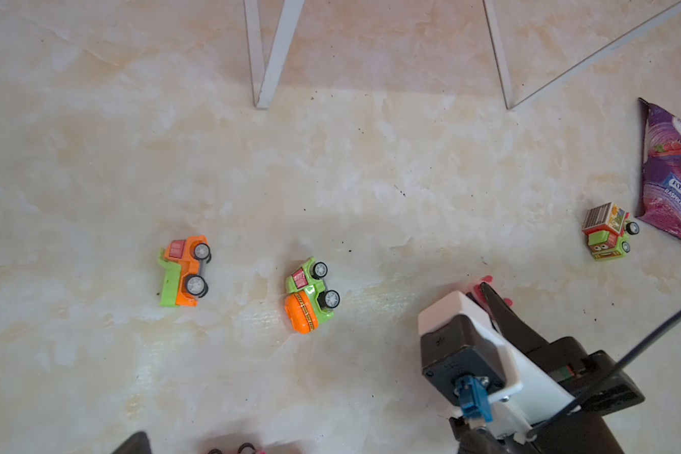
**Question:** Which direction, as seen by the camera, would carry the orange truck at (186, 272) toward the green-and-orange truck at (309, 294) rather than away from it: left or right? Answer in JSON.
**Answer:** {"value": "right"}

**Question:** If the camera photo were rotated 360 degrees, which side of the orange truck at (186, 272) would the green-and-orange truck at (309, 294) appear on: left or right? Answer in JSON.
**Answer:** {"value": "right"}

